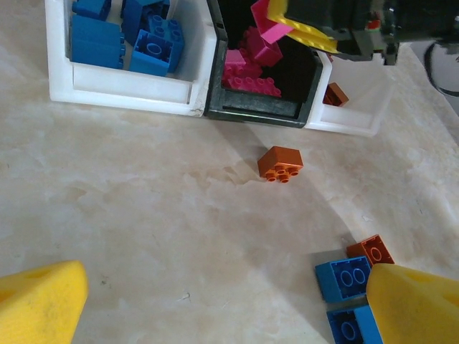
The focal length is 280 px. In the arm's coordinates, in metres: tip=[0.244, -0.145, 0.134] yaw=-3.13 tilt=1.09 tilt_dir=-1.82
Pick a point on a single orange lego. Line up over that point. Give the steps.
Single orange lego: at (281, 163)
Going straight down, the gripper lands at: (146, 315)
Gap right in the image ≈ 0.098 m
Gap up in the image ≈ 0.130 m
Image right, in the arm's axes = (cos(yaw), sin(yaw)) = (cos(-3.13), sin(-3.13)) = (-1.000, -0.012)
Image up, in the arm's axes = (-sin(yaw), cos(yaw)) = (0.012, -1.000)
Move = gap right × image right + gap up × image up = 0.098 × (-1.000, -0.012) + 0.130 × (0.012, -1.000) = (-0.096, -0.131) m
Goal = tip + move = (0.244, -0.145) + (-0.096, -0.131) = (0.148, -0.276) m
Length of the move = √((-0.096)² + (-0.131)²) = 0.162 m
Lined up already (within 0.02 m)? 0.162 ≥ 0.02, so no
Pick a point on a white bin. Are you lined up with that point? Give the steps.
White bin: at (358, 122)
Going straight down, the gripper lands at: (146, 315)
Gap right in the image ≈ 0.215 m
Gap up in the image ≈ 0.220 m
Image right, in the arm's axes = (cos(yaw), sin(yaw)) = (cos(-3.13), sin(-3.13)) = (-1.000, -0.012)
Image up, in the arm's axes = (-sin(yaw), cos(yaw)) = (0.012, -1.000)
Move = gap right × image right + gap up × image up = 0.215 × (-1.000, -0.012) + 0.220 × (0.012, -1.000) = (-0.212, -0.223) m
Goal = tip + move = (0.244, -0.145) + (-0.212, -0.223) = (0.032, -0.368) m
Length of the move = √((-0.212)² + (-0.223)²) = 0.308 m
Lined up (within 0.02 m)? 0.308 ≥ 0.02, so no
